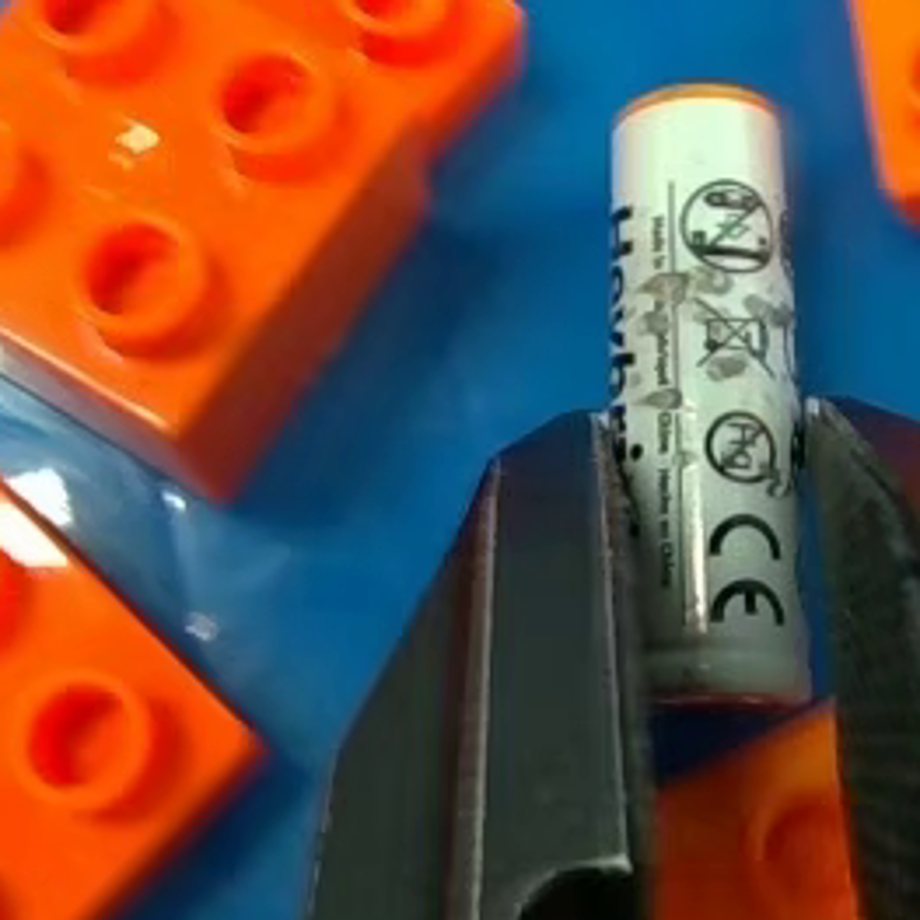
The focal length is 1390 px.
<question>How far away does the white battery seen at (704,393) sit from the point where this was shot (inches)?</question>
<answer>3.9 in</answer>
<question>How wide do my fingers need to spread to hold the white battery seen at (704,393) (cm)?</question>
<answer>1.3 cm</answer>
